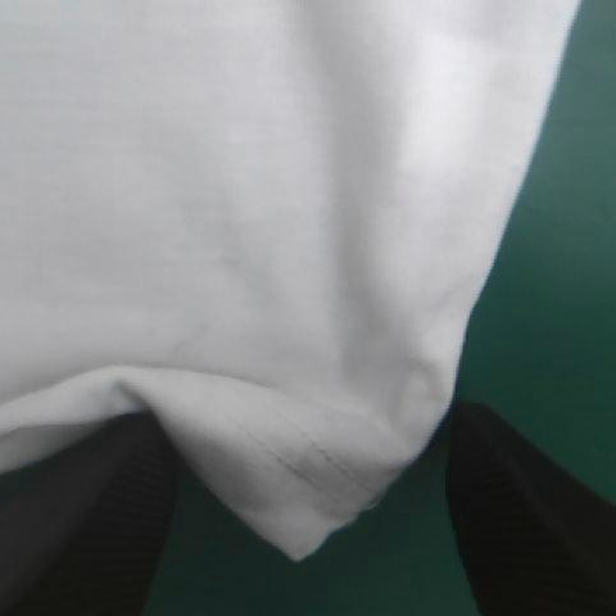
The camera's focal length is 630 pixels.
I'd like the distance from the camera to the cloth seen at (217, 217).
about 0.107 m

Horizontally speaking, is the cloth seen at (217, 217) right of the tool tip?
nope

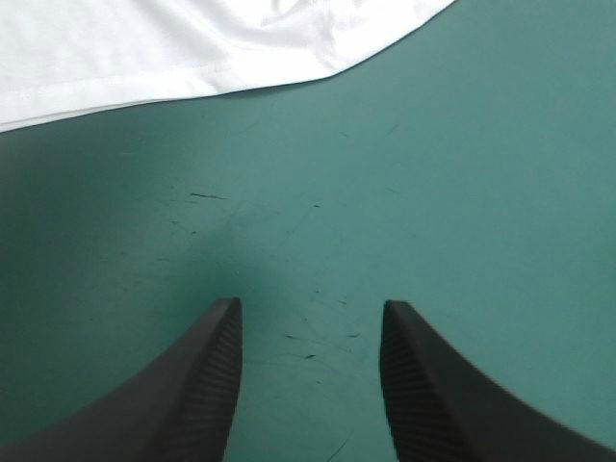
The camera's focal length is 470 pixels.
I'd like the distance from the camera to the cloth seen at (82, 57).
about 0.304 m

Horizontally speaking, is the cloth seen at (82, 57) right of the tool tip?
nope

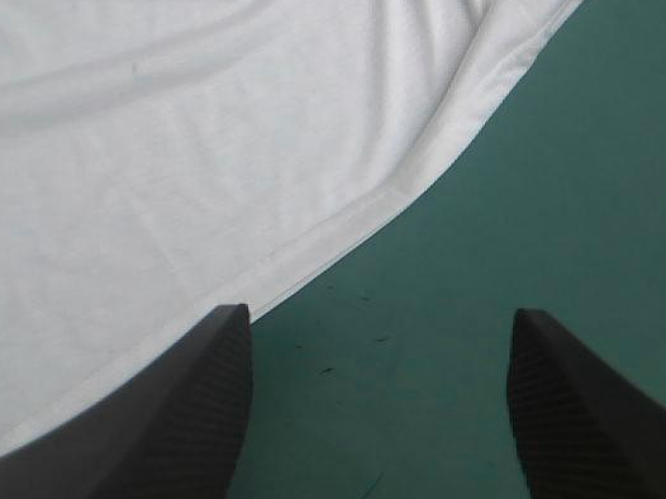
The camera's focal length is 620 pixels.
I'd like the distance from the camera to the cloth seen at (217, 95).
about 0.336 m

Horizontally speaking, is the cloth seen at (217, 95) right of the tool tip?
nope

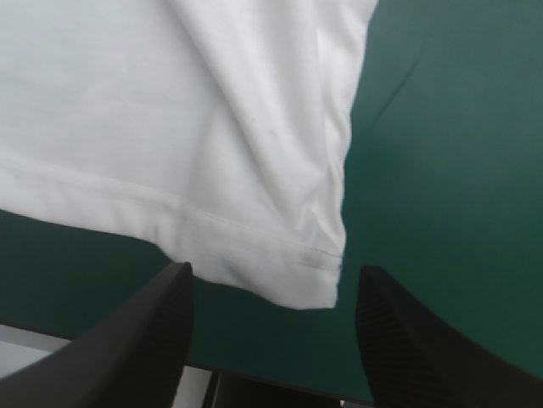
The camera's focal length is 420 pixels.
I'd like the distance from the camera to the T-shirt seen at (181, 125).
about 0.150 m

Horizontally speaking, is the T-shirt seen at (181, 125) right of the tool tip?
nope

